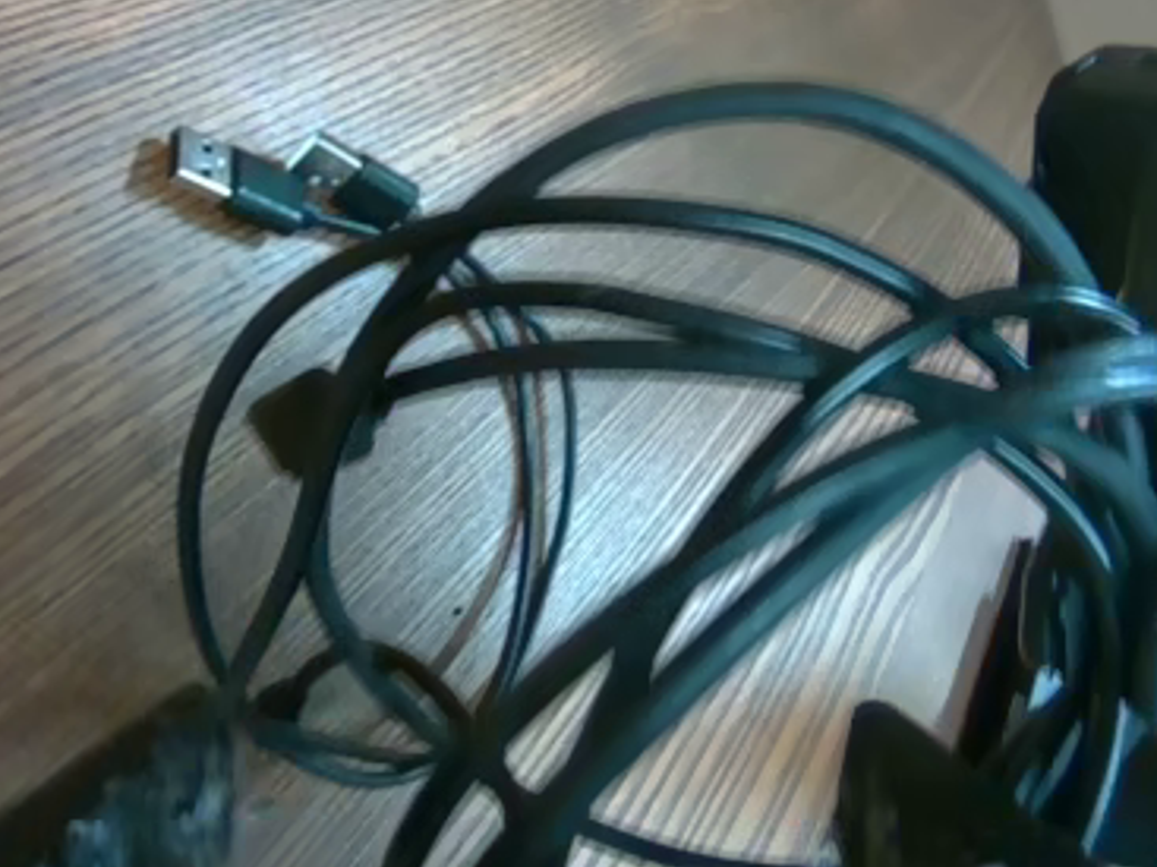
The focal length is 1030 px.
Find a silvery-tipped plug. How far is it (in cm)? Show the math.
Location: (250, 178)
Edges: (171, 148), (309, 217)
Apparent size = sqrt((309 - 171)**2 + (217 - 148)**2) = 154 px
Physical size ~ 3.1 cm
Distance = focal length * physical size / apparent size = 1030 * 3.1 / 154 = 20.7 cm
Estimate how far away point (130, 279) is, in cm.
19.6
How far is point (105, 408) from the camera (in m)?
0.190
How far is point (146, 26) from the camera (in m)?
0.205
